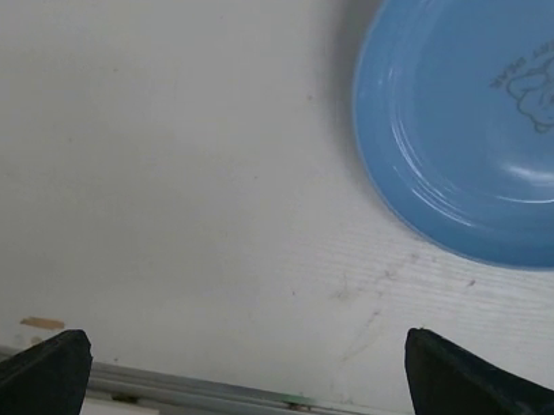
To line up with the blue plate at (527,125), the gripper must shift right.
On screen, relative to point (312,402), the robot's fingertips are higher.
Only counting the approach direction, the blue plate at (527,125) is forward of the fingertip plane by 175 millimetres.
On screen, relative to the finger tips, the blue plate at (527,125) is higher.
